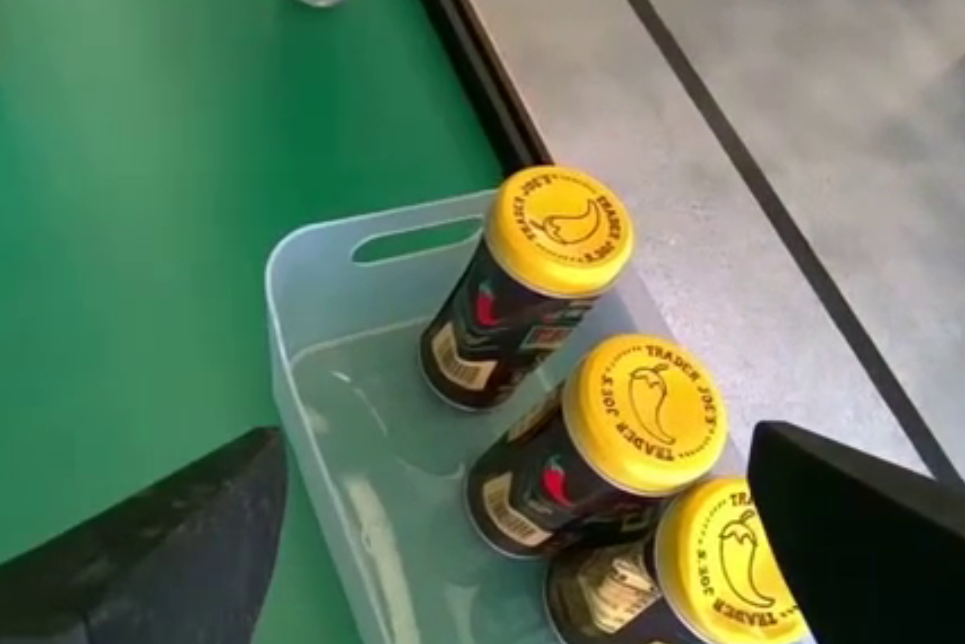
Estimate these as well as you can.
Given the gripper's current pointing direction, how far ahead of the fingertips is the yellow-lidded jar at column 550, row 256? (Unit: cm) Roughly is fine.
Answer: 14
